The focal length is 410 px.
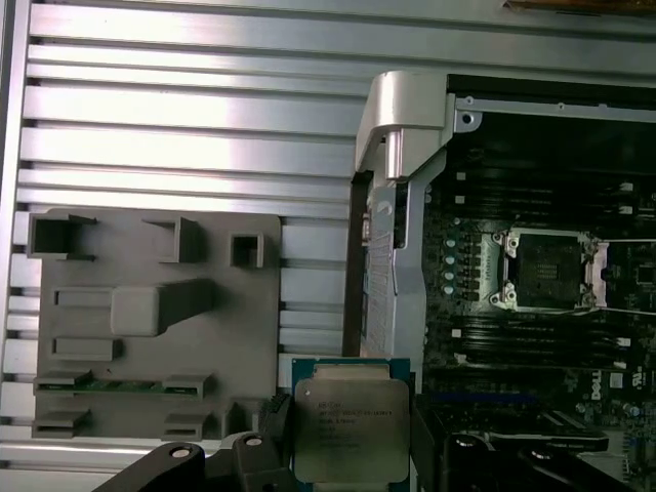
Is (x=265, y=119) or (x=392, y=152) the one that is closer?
(x=392, y=152)

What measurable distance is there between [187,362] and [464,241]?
0.275 meters

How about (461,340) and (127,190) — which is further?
(127,190)

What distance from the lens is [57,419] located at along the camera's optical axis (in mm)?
344

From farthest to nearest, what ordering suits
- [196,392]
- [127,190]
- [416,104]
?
1. [127,190]
2. [196,392]
3. [416,104]

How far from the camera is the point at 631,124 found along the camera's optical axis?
22.3 cm

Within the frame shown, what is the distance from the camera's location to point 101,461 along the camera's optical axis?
37.0 centimetres

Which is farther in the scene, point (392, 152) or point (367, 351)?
point (367, 351)

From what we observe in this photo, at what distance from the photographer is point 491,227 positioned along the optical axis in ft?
1.193

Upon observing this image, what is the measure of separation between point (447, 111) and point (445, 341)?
0.702ft

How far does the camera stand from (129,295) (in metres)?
0.233

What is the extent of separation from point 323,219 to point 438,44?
0.203m

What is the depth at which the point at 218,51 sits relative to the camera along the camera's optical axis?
386 millimetres

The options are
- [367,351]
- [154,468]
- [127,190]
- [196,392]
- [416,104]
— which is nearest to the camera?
[154,468]

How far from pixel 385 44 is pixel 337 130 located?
0.096 meters

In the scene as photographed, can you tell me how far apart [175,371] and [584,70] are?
0.484 meters

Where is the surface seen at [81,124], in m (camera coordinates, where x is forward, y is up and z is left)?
(0.382, 0.121, 0.233)

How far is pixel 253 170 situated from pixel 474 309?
238 millimetres

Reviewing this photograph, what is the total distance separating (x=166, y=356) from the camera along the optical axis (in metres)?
0.370

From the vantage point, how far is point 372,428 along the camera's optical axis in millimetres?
150

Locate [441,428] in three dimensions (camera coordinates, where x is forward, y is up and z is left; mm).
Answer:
(126, -55, -36)

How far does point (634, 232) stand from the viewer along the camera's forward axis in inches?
14.46

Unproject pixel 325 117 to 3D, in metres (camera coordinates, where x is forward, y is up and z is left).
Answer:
(0.384, 0.127, 0.001)
